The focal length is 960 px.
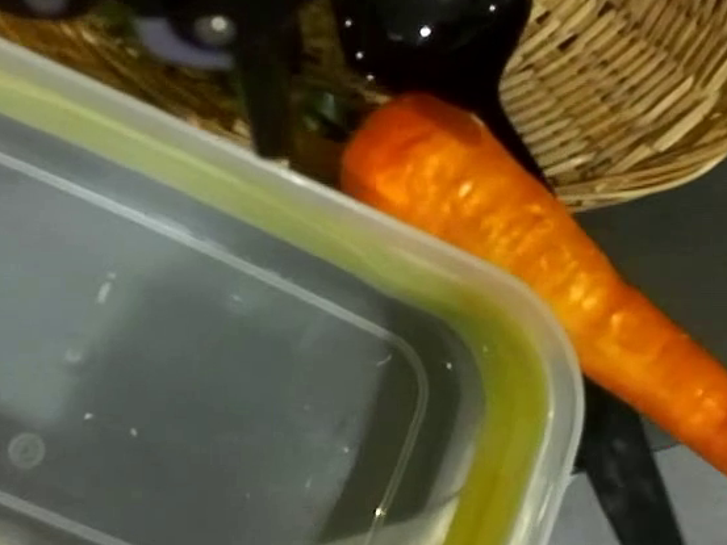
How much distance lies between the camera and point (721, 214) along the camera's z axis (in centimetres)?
37.3

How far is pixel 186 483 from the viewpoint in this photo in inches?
12.03

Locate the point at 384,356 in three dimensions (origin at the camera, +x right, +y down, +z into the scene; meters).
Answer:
(0.007, 0.027, 0.316)

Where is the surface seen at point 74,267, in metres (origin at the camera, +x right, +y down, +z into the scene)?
(-0.091, -0.002, 0.305)

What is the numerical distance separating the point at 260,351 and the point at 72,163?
84 mm

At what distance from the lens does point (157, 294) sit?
308 mm

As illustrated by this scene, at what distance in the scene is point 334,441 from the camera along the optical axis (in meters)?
0.31

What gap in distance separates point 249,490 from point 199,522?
18 mm

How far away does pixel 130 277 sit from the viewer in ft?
1.01

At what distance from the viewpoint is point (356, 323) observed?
1.033 ft

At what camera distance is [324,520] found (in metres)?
0.31

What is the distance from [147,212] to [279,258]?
0.04 metres

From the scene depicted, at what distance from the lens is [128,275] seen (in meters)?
0.31

